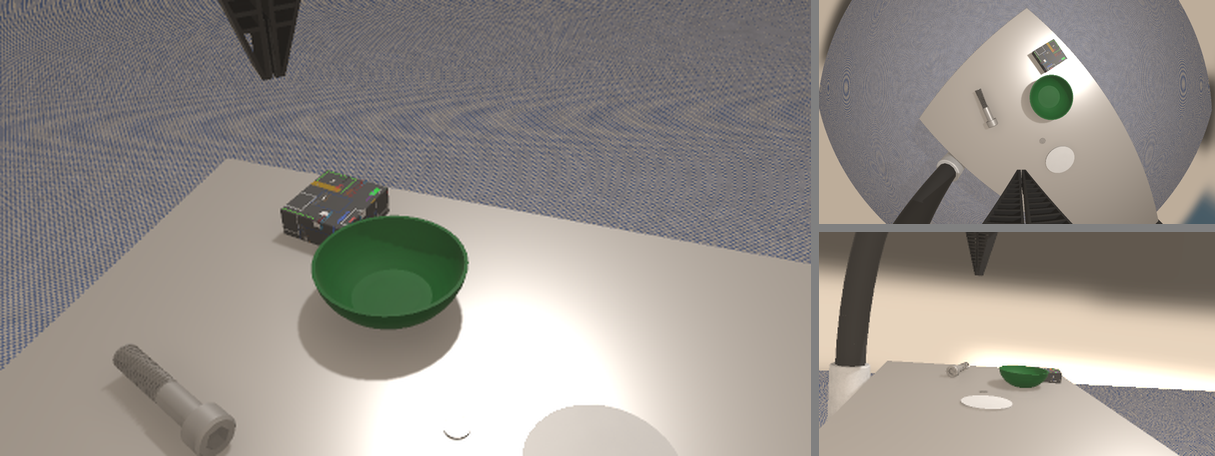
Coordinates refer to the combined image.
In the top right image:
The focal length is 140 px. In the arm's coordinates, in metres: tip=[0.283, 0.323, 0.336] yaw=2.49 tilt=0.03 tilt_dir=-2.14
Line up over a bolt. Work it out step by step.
Bolt: at (986, 110)
Where the gripper would land: (1017, 126)
Error right in the picture ≈ -0.086 m
Error up in the picture ≈ 0.053 m
Picture right, in the arm's axes = (cos(yaw), sin(yaw)) = (cos(2.49), sin(2.49)) = (-0.795, 0.606)
Picture up, in the arm's axes = (-sin(yaw), cos(yaw)) = (-0.606, -0.795)
Move = error right × picture right + error up × picture up = -0.086 × (-0.795, 0.606) + 0.053 × (-0.606, -0.795) = (0.036, -0.094) m
Target = tip + move = (0.283, 0.323) + (0.036, -0.094) = (0.319, 0.229) m
Length of the move = √(0.036² + (-0.094)²) = 0.101 m
Lined up before moving (within 0.02 m)? 0.101 ≥ 0.02, so no
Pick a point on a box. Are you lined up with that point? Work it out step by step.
Box: at (1049, 55)
Where the gripper would land: (1017, 126)
Error right in the picture ≈ 0.086 m
Error up in the picture ≈ 0.202 m
Picture right, in the arm's axes = (cos(yaw), sin(yaw)) = (cos(2.49), sin(2.49)) = (-0.795, 0.606)
Picture up, in the arm's axes = (-sin(yaw), cos(yaw)) = (-0.606, -0.795)
Move = error right × picture right + error up × picture up = 0.086 × (-0.795, 0.606) + 0.202 × (-0.606, -0.795) = (-0.191, -0.108) m
Target = tip + move = (0.283, 0.323) + (-0.191, -0.108) = (0.092, 0.215) m
Length of the move = √((-0.191)² + (-0.108)²) = 0.219 m
Lined up (within 0.02 m)? 0.219 ≥ 0.02, so no
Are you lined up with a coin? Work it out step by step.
Coin: at (1042, 140)
Where the gripper would land: (1017, 126)
Error right in the picture ≈ 0.076 m
Error up in the picture ≈ -0.047 m
Picture right, in the arm's axes = (cos(yaw), sin(yaw)) = (cos(2.49), sin(2.49)) = (-0.795, 0.606)
Picture up, in the arm's axes = (-sin(yaw), cos(yaw)) = (-0.606, -0.795)
Move = error right × picture right + error up × picture up = 0.076 × (-0.795, 0.606) + (-0.047) × (-0.606, -0.795) = (-0.032, 0.083) m
Target = tip + move = (0.283, 0.323) + (-0.032, 0.083) = (0.251, 0.406) m
Length of the move = √((-0.032)² + 0.083²) = 0.089 m
Lined up (within 0.02 m)? 0.089 ≥ 0.02, so no
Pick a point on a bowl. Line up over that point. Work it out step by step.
Bowl: at (1051, 97)
Where the gripper would land: (1017, 126)
Error right in the picture ≈ 0.098 m
Error up in the picture ≈ 0.086 m
Picture right, in the arm's axes = (cos(yaw), sin(yaw)) = (cos(2.49), sin(2.49)) = (-0.795, 0.606)
Picture up, in the arm's axes = (-sin(yaw), cos(yaw)) = (-0.606, -0.795)
Move = error right × picture right + error up × picture up = 0.098 × (-0.795, 0.606) + 0.086 × (-0.606, -0.795) = (-0.130, -0.009) m
Target = tip + move = (0.283, 0.323) + (-0.130, -0.009) = (0.153, 0.314) m
Length of the move = √((-0.130)² + (-0.009)²) = 0.130 m
Lined up before moving (within 0.02 m)? 0.130 ≥ 0.02, so no
